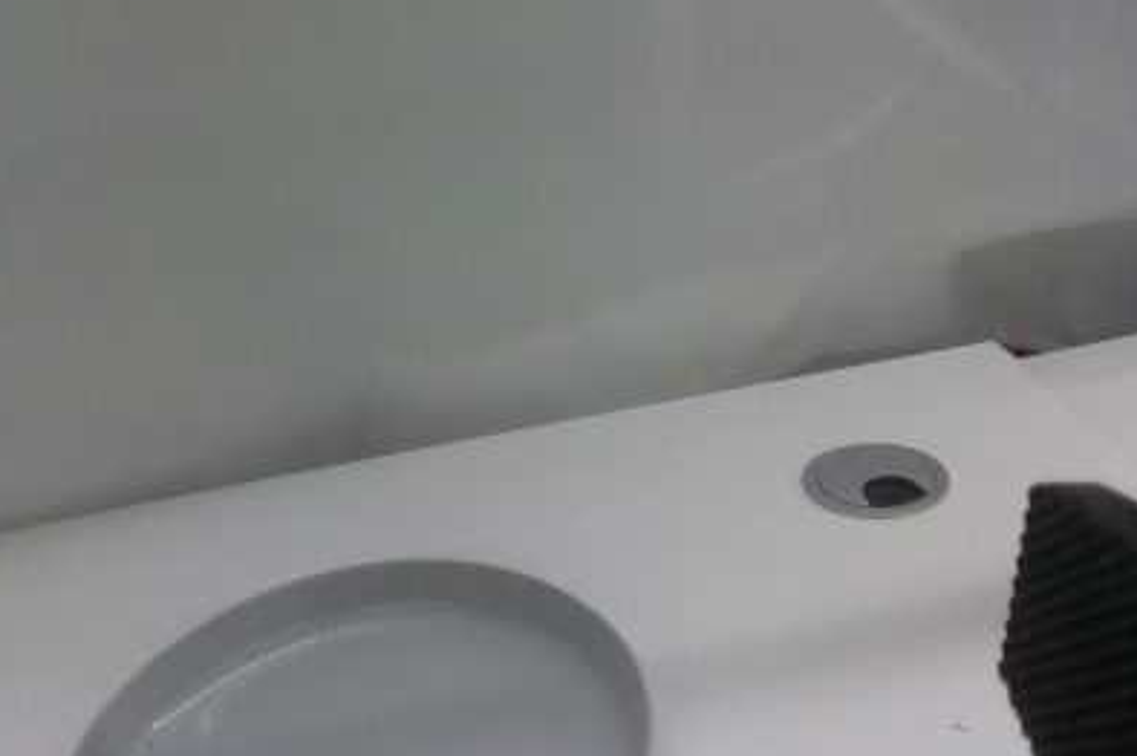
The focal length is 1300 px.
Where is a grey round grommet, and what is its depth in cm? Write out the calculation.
Position in the image: (875, 483)
Endpoints: (803, 481), (947, 481)
Size in pixels = 947 − 803 = 144 px
True size ≈ 5.6 cm
Distance from the camera = focal length × true size / size in pixels = 1300 × 5.6 / 144 = 50.6 cm
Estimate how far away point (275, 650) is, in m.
0.488
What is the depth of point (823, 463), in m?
0.559
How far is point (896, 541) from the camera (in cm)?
49.7
